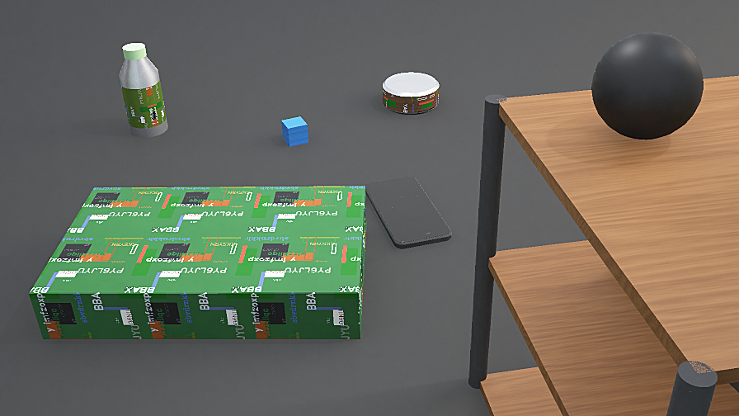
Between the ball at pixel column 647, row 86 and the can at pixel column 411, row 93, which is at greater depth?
My answer is the can.
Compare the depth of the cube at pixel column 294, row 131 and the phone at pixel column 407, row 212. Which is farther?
The cube sits farther back.
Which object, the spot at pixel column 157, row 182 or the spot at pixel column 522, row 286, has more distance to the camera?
The spot at pixel column 157, row 182, by depth.
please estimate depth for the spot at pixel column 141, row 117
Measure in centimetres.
Depth: 113.2 cm.
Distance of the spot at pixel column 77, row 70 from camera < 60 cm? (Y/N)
N
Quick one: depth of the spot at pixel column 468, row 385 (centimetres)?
Looks like 72.2 cm.
